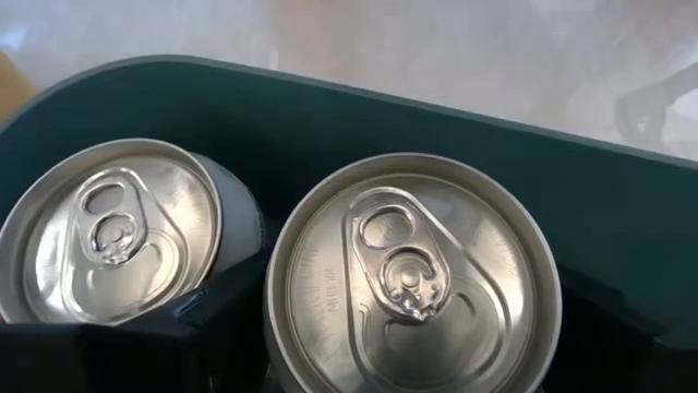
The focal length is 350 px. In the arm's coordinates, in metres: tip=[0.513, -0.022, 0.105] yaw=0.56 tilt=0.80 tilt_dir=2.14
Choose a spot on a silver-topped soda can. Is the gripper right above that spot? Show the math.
Silver-topped soda can: pixel (412, 305)
Where the gripper would land: (384, 261)
Gap right in the picture ≈ 0.003 m
Gap up in the picture ≈ -0.018 m
Picture right, in the arm's axes = (cos(yaw), sin(yaw)) = (cos(0.56), sin(0.56)) = (0.847, 0.531)
Picture up, in the arm's axes = (-sin(yaw), cos(yaw)) = (-0.531, 0.847)
Move = gap right × picture right + gap up × picture up = 0.003 × (0.847, 0.531) + (-0.018) × (-0.531, 0.847) = (0.012, -0.014) m
Target = tip + move = (0.513, -0.022) + (0.012, -0.014) = (0.525, -0.036) m
Distance to move = √(0.012² + (-0.014)²) = 0.018 m
Lined up (within 0.02 m)? 0.018 < 0.02, so yes
